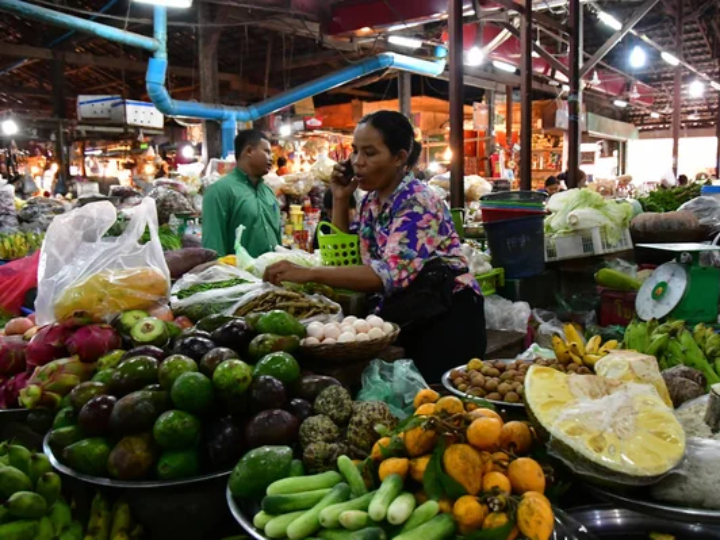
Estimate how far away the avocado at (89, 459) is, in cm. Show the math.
Endpoints: (61, 456), (109, 456)
Physical size ≈ 12.5 cm
Size in pixels = 109 - 61 = 48 px
Focal length ≈ 610 px
Depth = focal length × physical size / size in pixels = 610 × 12.5 / 48 = 158.9 cm
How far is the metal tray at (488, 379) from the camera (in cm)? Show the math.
Endpoints: (442, 382), (524, 382)
Physical size ≈ 29.4 cm
Size in pixels = 524 - 442 = 82 px
Depth = focal length × physical size / size in pixels = 610 × 29.4 / 82 = 218.7 cm
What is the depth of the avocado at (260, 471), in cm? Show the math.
Endpoints: (231, 491), (291, 448)
Physical size ≈ 17.7 cm
Size in pixels = √((291 - 231)² + (491 - 448)²) = 74 px
Depth = focal length × physical size / size in pixels = 610 × 17.7 / 74 = 145.9 cm
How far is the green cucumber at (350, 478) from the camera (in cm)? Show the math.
Endpoints: (340, 455), (363, 494)
Physical size ≈ 10.5 cm
Size in pixels = √((363 - 340)² + (494 - 455)²) = 45 px
Depth = focal length × physical size / size in pixels = 610 × 10.5 / 45 = 142.3 cm
